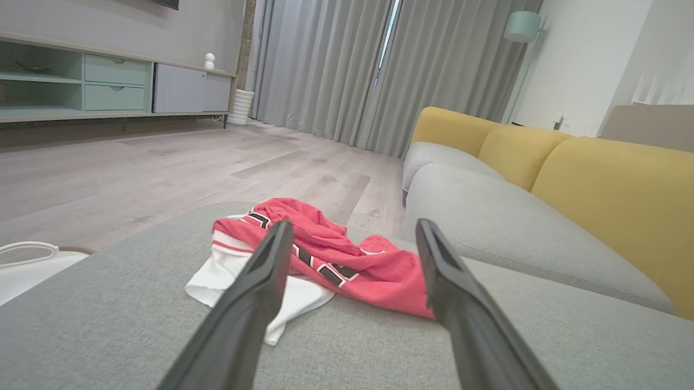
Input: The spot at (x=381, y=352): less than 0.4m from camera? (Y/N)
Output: Y
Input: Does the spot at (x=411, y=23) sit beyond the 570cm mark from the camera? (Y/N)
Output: N
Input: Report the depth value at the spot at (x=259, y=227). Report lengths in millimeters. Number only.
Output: 325
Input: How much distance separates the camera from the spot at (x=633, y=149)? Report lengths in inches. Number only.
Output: 41.2
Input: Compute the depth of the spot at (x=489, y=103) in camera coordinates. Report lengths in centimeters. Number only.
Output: 350.2
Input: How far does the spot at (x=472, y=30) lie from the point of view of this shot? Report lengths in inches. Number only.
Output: 131.9
